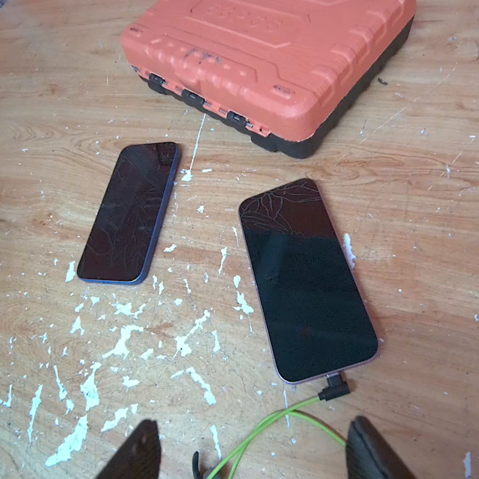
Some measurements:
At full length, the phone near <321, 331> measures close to 15 centimetres.
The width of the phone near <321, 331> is 7 centimetres.
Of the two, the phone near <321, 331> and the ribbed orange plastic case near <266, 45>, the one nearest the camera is the phone.
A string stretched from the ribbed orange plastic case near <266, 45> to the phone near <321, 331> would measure 24 centimetres.
